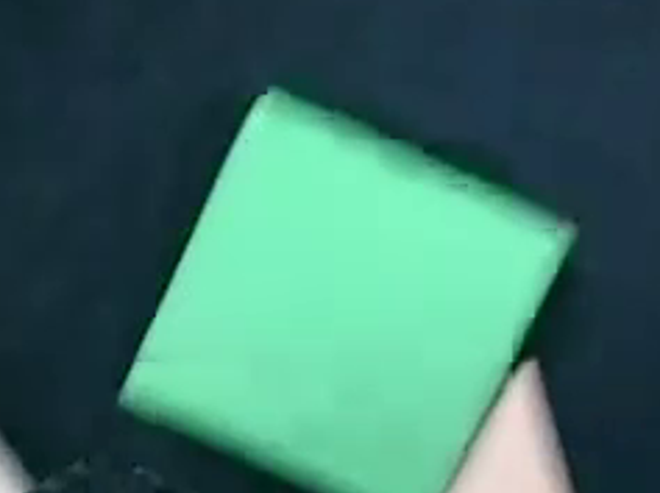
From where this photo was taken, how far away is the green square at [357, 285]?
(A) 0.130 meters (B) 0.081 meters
(A)

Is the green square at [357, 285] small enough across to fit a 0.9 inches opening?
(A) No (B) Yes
(A)

